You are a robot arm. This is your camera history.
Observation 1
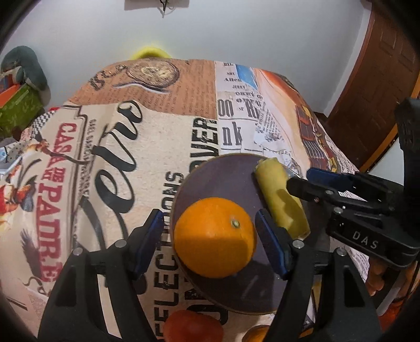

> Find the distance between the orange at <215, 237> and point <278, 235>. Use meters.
0.041 m
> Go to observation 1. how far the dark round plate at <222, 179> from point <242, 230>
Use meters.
0.089 m
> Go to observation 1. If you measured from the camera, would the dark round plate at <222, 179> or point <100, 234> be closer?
Point <100, 234>
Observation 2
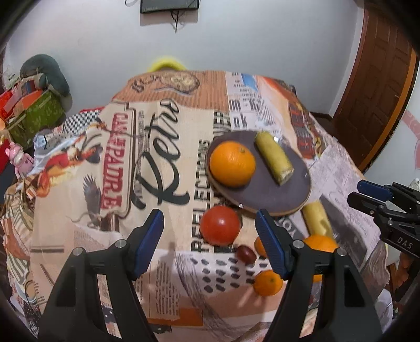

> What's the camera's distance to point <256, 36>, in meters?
0.940 m
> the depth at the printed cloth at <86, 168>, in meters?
0.213 m
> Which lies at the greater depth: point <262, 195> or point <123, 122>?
Point <123, 122>
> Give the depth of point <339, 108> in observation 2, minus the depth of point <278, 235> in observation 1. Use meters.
1.459 m
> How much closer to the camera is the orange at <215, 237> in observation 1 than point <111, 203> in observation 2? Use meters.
0.099 m
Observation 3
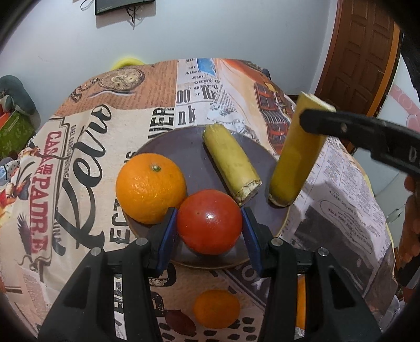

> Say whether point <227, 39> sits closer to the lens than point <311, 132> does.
Nope
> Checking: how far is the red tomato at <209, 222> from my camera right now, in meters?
0.098 m
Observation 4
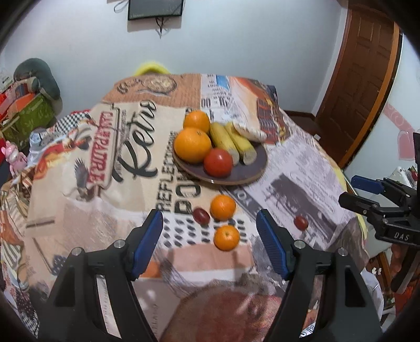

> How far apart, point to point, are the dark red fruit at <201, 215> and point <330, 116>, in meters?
2.263 m
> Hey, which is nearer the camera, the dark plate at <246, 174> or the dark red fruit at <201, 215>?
The dark red fruit
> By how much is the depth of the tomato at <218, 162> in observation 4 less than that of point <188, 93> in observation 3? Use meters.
0.073 m
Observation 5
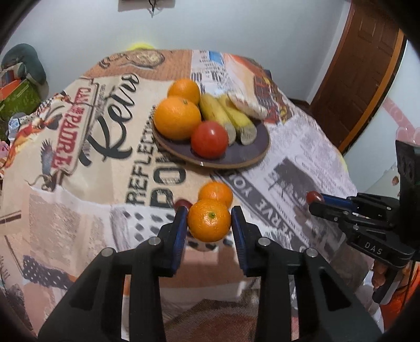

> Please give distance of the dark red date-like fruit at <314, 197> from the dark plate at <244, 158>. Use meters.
0.110 m
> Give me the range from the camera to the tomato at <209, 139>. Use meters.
0.193 m
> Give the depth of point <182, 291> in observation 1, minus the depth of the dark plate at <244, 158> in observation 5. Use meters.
-0.106 m
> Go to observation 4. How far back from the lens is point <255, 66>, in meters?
1.274 m
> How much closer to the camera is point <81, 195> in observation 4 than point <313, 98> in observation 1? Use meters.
1.257 m
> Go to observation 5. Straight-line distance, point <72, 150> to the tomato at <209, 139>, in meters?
0.216 m
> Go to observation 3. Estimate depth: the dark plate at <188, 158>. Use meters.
0.211 m
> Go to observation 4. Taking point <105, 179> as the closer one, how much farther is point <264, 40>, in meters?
0.817 m
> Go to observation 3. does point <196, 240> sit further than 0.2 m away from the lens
Nope
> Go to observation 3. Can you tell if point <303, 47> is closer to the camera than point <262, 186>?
Nope
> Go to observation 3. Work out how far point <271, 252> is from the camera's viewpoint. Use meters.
0.069 m
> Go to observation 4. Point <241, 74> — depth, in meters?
1.311 m
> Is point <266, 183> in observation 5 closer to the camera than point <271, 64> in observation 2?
Yep
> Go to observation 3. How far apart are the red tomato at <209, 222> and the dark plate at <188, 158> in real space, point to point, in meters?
0.126 m
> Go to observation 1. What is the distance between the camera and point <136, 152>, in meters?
0.204 m
